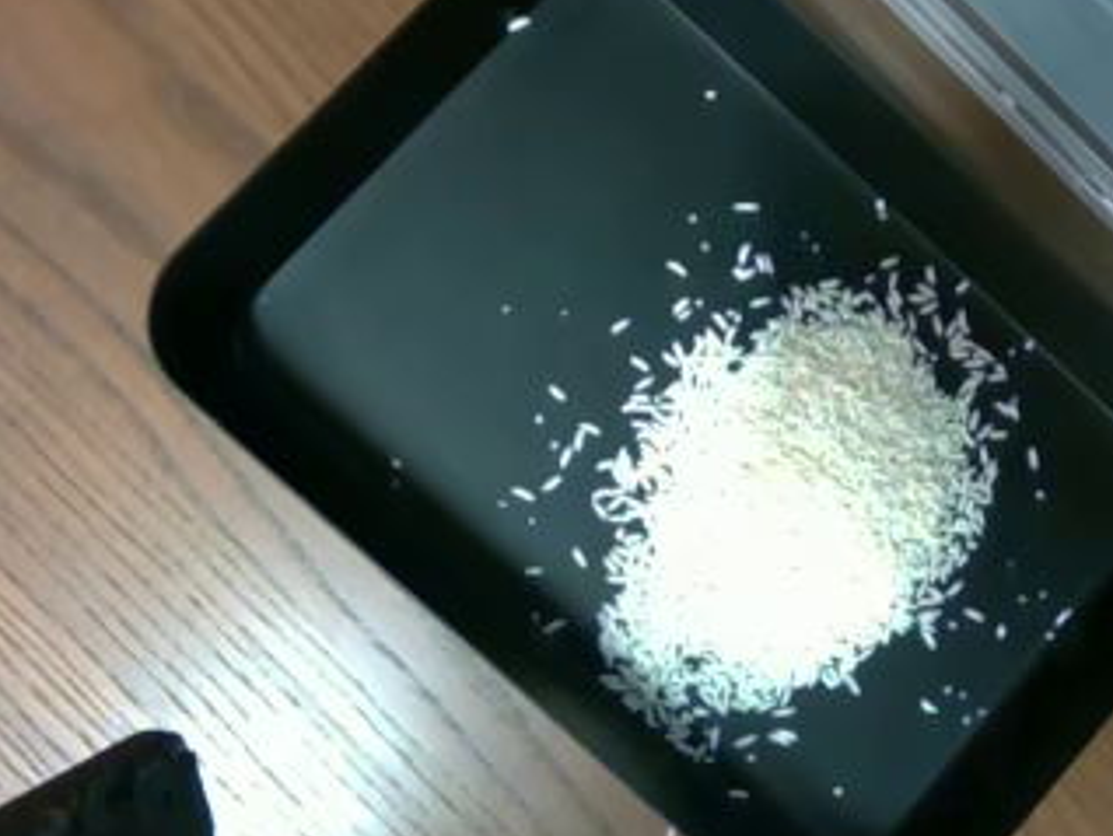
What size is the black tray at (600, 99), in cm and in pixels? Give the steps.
Actual size ≈ 28.7 cm
Opposite edges: (352, 77), (1083, 741)
Size in pixels = √((1083 - 352)² + (741 - 77)²) = 988 px
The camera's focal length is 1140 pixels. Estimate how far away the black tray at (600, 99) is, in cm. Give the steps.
Distance from the camera = focal length × actual size / size in pixels = 1140 × 28.7 / 988 = 33.1 cm
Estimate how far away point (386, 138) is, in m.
0.34
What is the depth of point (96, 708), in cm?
32.8
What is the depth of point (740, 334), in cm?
34.8
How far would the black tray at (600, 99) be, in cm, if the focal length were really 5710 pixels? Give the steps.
Distance from the camera = focal length × actual size / size in pixels = 5710 × 28.7 / 988 = 165.9 cm
